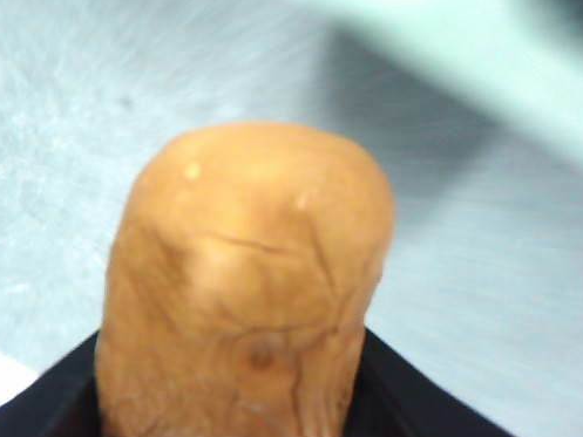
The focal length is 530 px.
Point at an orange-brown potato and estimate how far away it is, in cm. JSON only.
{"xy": [253, 236], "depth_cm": 7.8}
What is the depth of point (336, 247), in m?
0.079
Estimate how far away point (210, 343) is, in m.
0.078
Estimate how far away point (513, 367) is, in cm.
20.3
